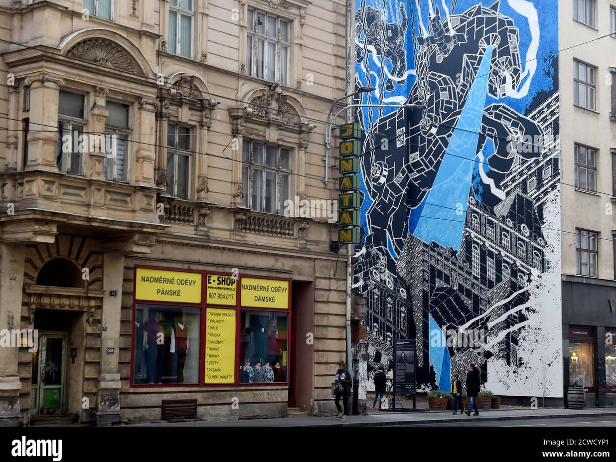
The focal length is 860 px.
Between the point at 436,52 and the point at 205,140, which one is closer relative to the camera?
the point at 205,140

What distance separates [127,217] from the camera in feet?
75.4

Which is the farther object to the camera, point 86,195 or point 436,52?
point 436,52

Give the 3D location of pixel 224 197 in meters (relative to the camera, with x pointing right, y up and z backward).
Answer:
(-2.61, 1.04, -26.79)

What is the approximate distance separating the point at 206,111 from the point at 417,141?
2301 centimetres

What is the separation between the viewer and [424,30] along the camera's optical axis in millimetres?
47598

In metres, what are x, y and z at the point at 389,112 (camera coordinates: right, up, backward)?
(4.57, 6.66, -48.38)

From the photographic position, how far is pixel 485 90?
44.4m

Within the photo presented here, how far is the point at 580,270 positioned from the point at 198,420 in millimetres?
24321

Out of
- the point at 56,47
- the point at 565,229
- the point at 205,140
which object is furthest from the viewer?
the point at 565,229

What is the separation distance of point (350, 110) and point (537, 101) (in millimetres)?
14996

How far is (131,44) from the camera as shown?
2345cm

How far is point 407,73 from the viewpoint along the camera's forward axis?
4800 cm

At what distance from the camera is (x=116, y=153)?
77.2 feet

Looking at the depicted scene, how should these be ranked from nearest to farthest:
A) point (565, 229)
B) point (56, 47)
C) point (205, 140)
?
point (56, 47) → point (205, 140) → point (565, 229)

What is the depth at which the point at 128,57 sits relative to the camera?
23493mm

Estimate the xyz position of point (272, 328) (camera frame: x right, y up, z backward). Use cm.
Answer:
(-118, -321, -2843)

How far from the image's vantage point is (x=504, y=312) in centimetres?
4243

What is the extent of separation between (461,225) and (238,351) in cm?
2069

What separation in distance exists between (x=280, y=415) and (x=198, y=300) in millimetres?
5041

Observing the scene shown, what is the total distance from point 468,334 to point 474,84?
1297cm

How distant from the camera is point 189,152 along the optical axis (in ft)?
85.6

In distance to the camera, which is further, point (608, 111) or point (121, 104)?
point (608, 111)
